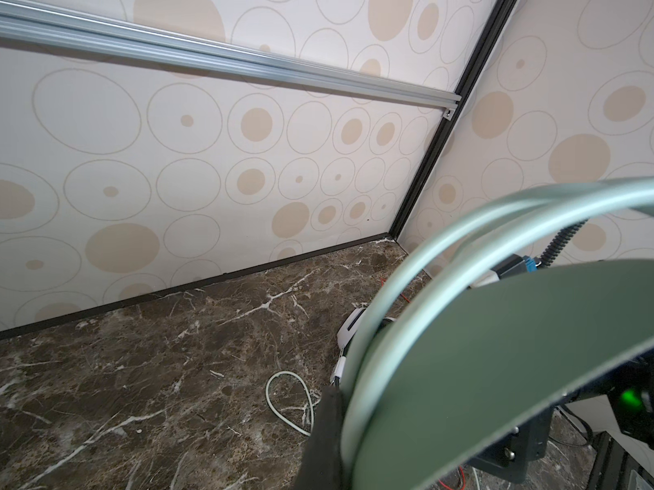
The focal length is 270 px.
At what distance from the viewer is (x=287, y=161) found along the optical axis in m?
0.590

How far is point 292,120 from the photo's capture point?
53.5 centimetres

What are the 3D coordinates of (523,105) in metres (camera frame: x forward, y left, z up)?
(0.613, -0.466, 0.309)

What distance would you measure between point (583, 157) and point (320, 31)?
0.583 metres

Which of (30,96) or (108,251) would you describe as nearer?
(30,96)

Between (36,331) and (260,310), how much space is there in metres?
0.350

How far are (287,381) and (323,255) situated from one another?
0.346 metres

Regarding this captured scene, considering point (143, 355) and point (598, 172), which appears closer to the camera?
point (143, 355)

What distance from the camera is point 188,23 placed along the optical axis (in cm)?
37.2

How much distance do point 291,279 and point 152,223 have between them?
0.306 m

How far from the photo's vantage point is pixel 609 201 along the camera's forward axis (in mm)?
57

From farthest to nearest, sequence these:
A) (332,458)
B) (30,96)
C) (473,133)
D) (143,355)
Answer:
(473,133) → (143,355) → (30,96) → (332,458)

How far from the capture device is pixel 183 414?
0.445 meters

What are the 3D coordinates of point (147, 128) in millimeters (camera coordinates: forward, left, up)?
(425, 261, 160)

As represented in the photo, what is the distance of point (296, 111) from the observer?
1.728ft

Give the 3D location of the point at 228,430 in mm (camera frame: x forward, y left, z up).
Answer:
(442, 152, -271)

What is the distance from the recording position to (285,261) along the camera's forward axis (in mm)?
734

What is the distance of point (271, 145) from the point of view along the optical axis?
1.791ft

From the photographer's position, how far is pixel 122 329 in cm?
51.6

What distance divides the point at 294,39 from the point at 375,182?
1.356ft

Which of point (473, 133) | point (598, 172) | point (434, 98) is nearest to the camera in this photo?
point (598, 172)

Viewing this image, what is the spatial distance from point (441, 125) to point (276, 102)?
497 mm

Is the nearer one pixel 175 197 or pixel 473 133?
pixel 175 197
